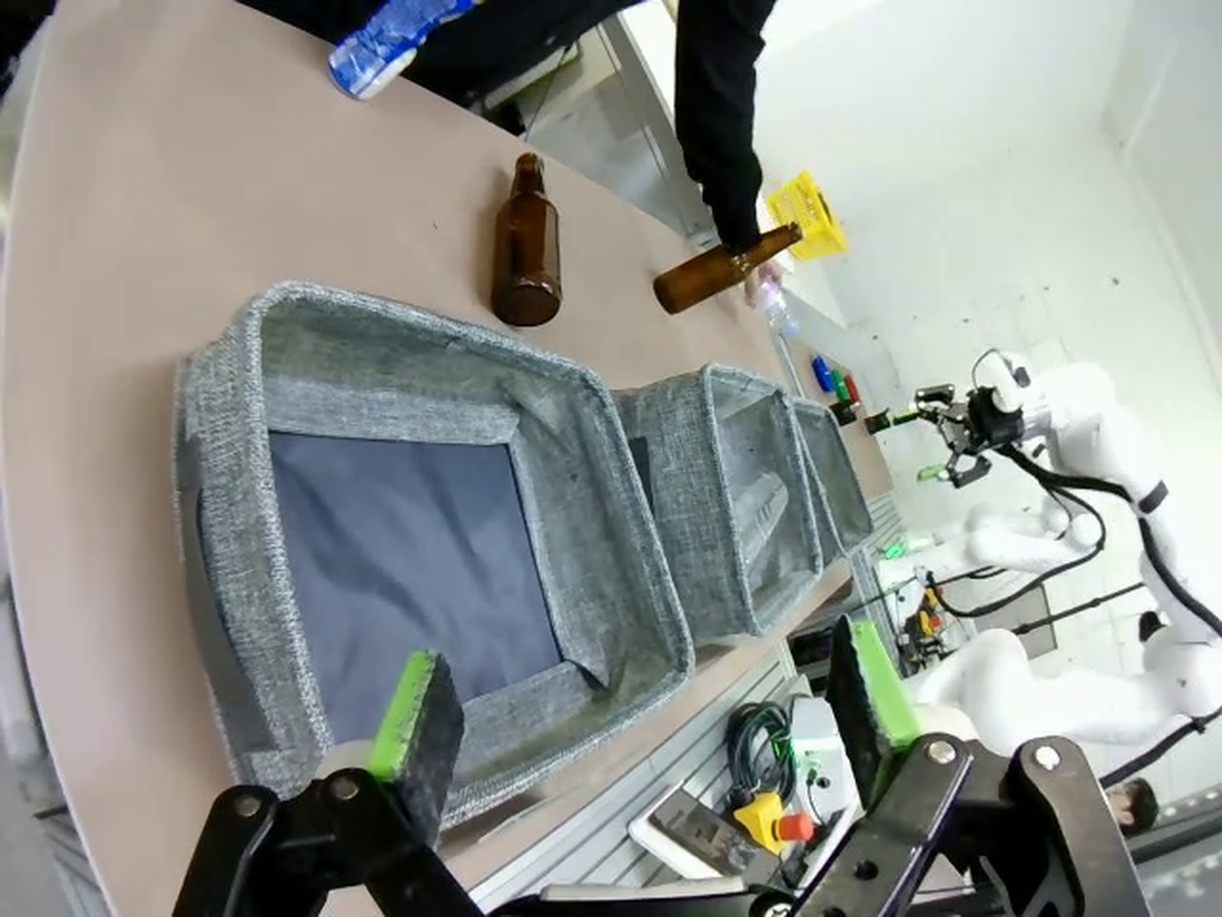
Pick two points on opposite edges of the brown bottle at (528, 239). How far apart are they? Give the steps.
Physical size ≈ 4.9 cm
Edges: (495, 239), (556, 239)
Apparent size = 556 - 495 = 61 px
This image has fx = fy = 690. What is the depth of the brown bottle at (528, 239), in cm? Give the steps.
Distance = focal length × physical size / apparent size = 690 × 4.9 / 61 = 55.4 cm
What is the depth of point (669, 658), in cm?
44.4
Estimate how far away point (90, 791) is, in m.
0.185
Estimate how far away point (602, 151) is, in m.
2.149
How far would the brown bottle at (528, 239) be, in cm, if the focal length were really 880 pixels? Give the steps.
Distance = focal length × physical size / apparent size = 880 × 4.9 / 61 = 70.7 cm
